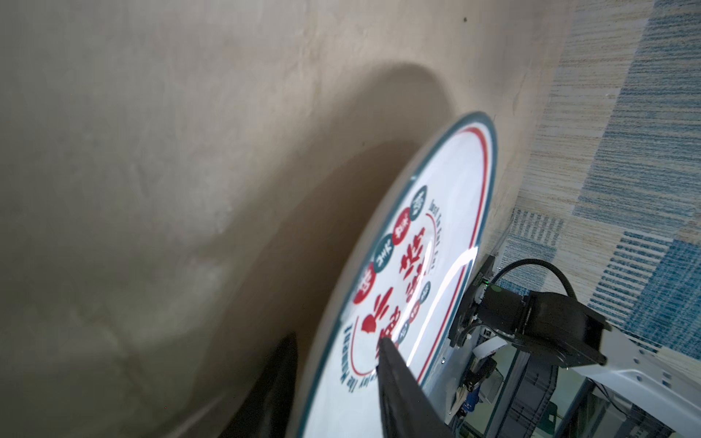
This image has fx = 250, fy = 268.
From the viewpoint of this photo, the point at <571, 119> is 52 cm away.
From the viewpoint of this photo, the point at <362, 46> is 8 cm away.
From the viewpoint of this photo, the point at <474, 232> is 20 cm away.
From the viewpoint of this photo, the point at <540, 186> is 58 cm away.
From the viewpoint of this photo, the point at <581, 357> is 30 cm away.
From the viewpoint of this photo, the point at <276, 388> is 7 cm away.
